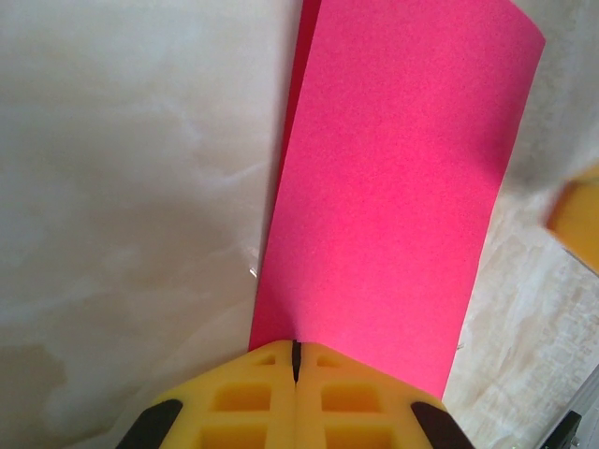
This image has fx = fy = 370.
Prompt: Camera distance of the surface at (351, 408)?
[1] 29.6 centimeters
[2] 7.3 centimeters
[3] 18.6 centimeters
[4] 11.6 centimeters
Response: 2

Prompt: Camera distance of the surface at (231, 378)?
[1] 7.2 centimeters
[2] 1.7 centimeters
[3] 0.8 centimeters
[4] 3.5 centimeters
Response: 1

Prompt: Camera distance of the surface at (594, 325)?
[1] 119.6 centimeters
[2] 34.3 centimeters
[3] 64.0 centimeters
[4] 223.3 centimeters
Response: 2

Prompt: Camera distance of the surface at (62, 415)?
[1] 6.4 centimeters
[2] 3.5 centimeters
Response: 1

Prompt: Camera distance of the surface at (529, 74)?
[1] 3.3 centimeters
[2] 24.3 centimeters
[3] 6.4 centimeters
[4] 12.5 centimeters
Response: 4

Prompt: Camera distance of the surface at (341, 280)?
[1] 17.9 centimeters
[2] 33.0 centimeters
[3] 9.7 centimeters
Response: 3

